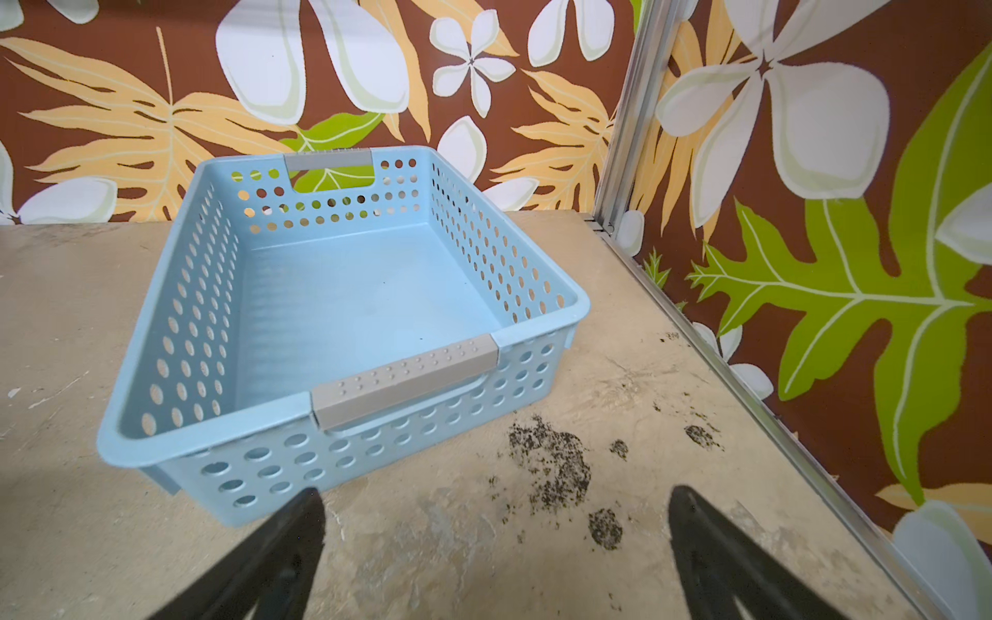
Tell me the width of the light-blue basket in the real world. -> Roughly 8.3 inches.
Estimate the distance between the camera and the light-blue basket. -> Roughly 12.0 inches.
Let me know the length of the light-blue basket. -> Roughly 12.9 inches.
